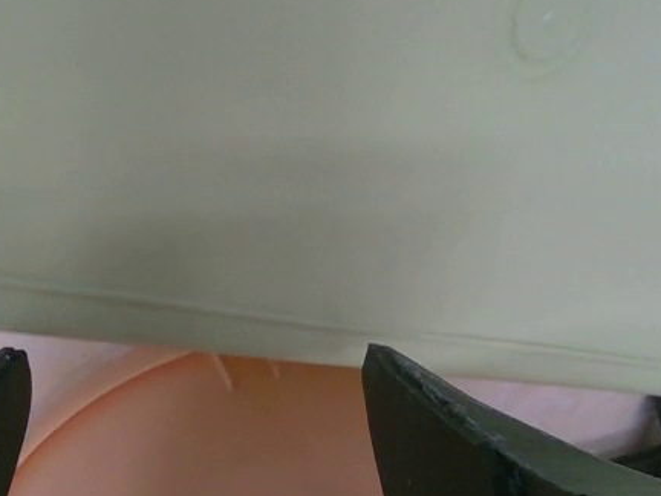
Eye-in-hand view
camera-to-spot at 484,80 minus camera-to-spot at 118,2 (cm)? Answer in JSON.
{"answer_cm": 4.6}
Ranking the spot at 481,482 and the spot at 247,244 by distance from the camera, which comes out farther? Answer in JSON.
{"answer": "spot at 247,244"}
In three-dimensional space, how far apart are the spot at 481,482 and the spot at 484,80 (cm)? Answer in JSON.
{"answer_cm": 9.7}
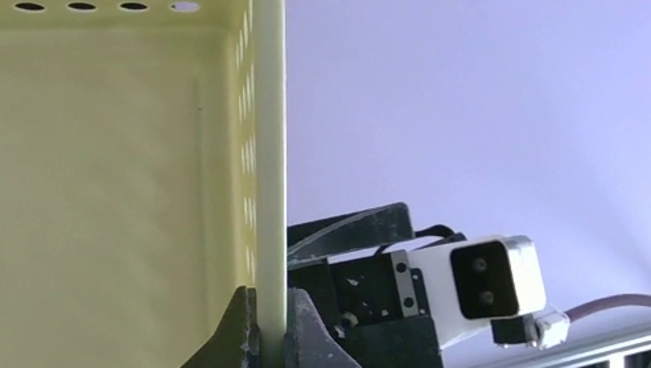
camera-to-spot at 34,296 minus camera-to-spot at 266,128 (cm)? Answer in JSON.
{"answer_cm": 8.0}
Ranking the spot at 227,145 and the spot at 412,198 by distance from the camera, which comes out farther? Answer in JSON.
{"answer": "spot at 412,198"}
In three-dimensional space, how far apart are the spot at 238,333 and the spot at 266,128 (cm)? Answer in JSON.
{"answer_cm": 4.0}
